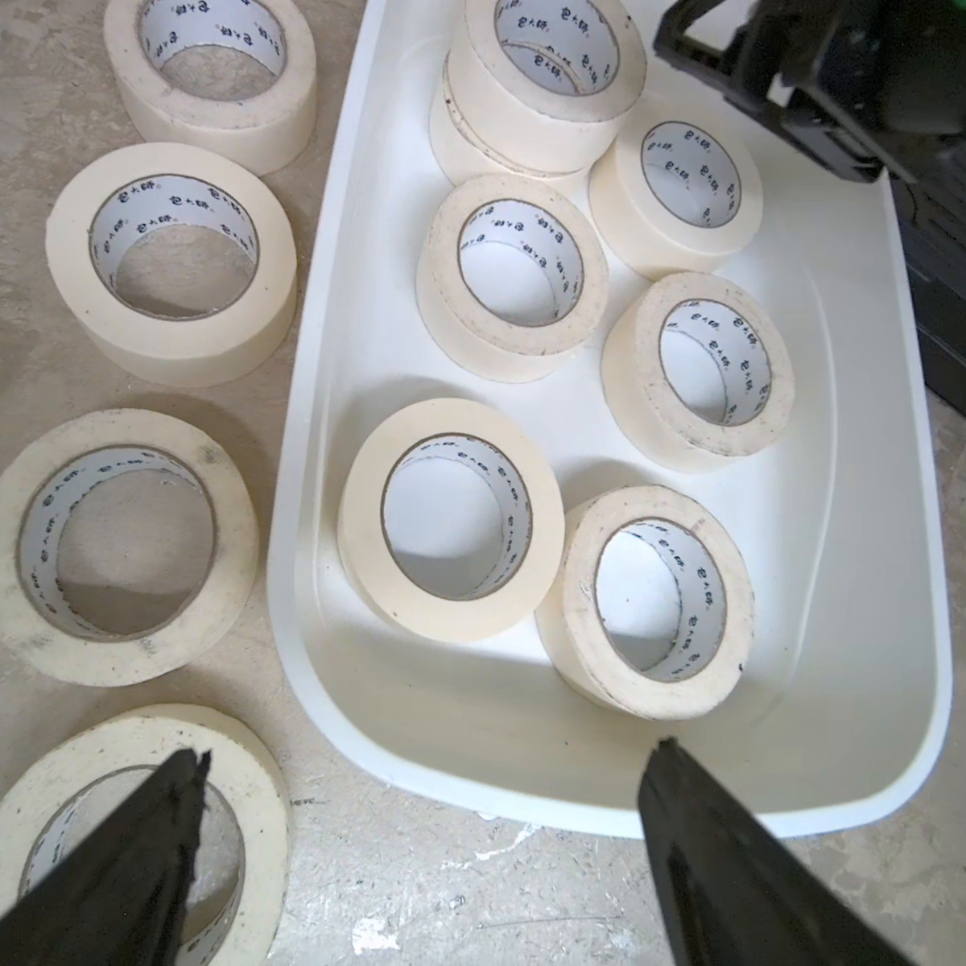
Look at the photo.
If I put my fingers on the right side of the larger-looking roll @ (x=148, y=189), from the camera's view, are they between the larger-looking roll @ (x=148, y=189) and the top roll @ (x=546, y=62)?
yes
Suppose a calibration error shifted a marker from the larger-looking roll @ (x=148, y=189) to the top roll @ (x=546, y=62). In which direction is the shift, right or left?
right
